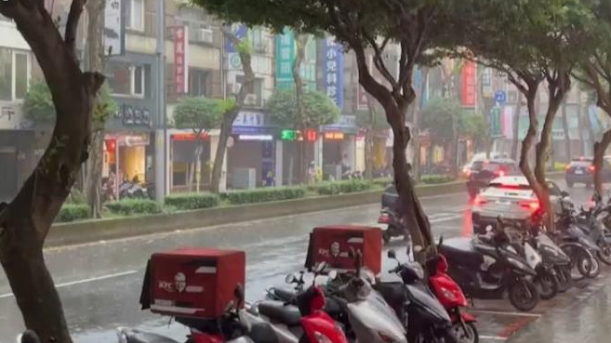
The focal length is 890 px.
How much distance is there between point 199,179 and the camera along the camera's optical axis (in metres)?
37.0

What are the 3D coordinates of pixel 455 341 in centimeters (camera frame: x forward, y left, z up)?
(738, -125, -142)

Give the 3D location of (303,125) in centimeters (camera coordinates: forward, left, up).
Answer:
(3000, 6, 154)

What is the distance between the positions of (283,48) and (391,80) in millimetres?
22863

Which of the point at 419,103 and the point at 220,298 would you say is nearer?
the point at 220,298

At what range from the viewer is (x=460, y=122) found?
151 feet

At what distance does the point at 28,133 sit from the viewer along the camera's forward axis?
2924 cm

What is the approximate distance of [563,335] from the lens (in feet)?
28.6

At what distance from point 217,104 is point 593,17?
65.3ft

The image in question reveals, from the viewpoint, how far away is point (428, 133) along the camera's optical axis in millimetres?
47832

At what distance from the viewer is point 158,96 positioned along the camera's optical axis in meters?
29.1

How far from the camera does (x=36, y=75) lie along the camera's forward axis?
1142 inches

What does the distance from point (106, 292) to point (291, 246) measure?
19.1ft

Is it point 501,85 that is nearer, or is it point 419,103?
point 419,103

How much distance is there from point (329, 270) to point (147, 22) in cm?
2557

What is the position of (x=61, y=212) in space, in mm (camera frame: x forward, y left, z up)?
(18957, 5130, -860)

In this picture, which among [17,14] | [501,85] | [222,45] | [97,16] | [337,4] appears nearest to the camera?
[17,14]

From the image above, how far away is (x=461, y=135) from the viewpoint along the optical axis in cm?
4877

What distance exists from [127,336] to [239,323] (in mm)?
710

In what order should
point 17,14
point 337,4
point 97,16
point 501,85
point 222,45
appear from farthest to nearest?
point 501,85, point 222,45, point 97,16, point 337,4, point 17,14

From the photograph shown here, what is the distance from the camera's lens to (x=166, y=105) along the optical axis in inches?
1266

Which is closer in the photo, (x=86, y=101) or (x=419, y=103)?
(x=86, y=101)

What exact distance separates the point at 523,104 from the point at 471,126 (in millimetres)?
4542
